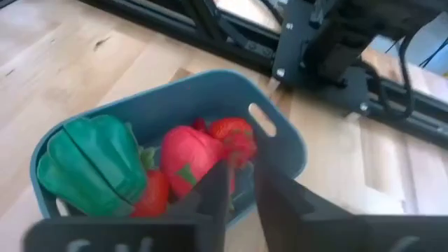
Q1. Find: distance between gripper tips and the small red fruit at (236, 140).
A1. Distance is 0.06 meters.

